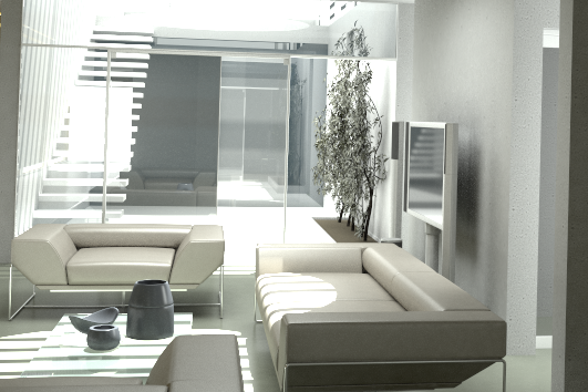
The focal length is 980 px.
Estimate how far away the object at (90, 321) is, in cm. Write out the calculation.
Edge pixels: (70, 322), (118, 312)
True span ≈ 28.3 cm
Span in the image = √((118 - 70)² + (322 - 312)²) = 49 px
Distance from the camera = focal length × true span / span in the image = 980 × 28.3 / 49 = 566.0 cm
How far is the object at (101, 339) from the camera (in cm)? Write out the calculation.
Edge pixels: (86, 337), (120, 337)
True span ≈ 18.4 cm
Span in the image = 120 - 86 = 34 px
Distance from the camera = focal length × true span / span in the image = 980 × 18.4 / 34 = 530.4 cm
